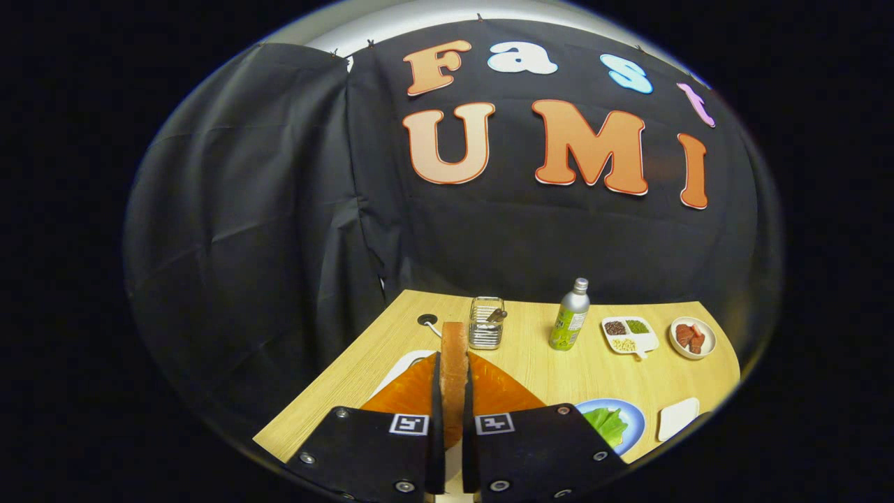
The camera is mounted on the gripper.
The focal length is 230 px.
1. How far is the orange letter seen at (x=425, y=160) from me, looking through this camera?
Estimated at 68 centimeters.
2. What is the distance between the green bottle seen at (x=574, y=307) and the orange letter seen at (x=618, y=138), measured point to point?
About 55 centimeters.
